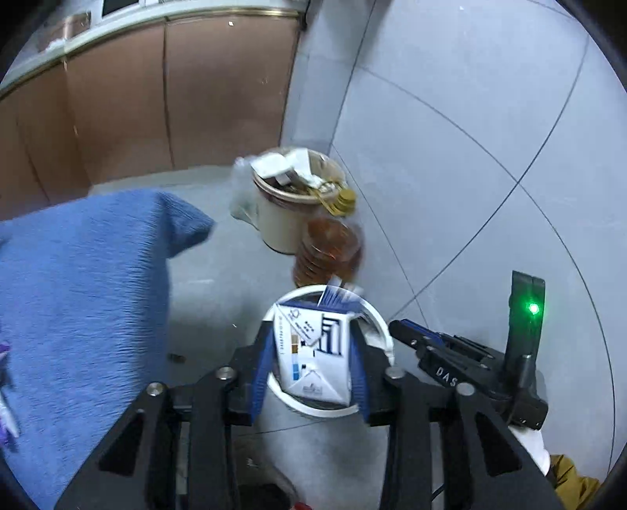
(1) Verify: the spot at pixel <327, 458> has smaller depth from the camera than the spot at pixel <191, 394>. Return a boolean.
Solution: false
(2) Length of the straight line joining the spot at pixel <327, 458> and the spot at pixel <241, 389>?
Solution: ~0.614 meters
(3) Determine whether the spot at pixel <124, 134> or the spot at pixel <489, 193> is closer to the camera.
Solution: the spot at pixel <489, 193>
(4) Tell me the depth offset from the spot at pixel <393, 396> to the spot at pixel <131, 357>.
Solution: ~0.085 meters
